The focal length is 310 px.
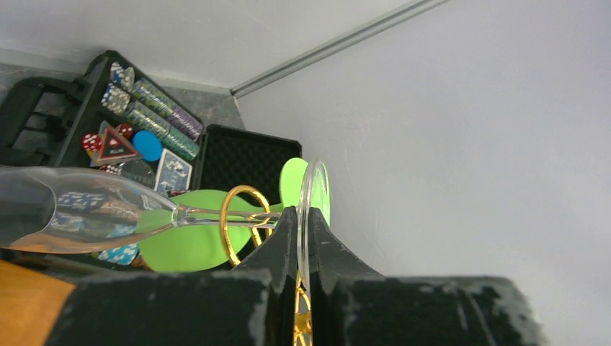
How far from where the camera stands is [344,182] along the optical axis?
0.863m

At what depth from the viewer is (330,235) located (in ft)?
0.342

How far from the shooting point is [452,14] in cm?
71.9

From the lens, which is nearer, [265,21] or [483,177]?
[265,21]

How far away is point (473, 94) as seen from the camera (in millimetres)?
729

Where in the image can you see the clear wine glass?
[80, 215]

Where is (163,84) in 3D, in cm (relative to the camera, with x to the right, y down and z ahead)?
(-30.8, -18.7, 64.8)

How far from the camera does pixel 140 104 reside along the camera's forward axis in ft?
1.601

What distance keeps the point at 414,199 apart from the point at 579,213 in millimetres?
356

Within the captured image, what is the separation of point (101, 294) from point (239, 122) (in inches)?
34.09

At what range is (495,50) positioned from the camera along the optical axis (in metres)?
0.702

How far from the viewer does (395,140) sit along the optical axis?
2.633 feet

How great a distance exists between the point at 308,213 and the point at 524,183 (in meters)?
0.776

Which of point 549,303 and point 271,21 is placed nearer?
point 271,21

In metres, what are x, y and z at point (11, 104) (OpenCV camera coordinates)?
(-0.361, -0.083, 0.373)

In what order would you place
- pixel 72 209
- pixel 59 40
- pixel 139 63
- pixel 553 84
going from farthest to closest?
pixel 553 84
pixel 139 63
pixel 59 40
pixel 72 209

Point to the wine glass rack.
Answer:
[244,189]

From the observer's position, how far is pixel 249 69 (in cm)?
81.3

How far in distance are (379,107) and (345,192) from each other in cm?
24.4
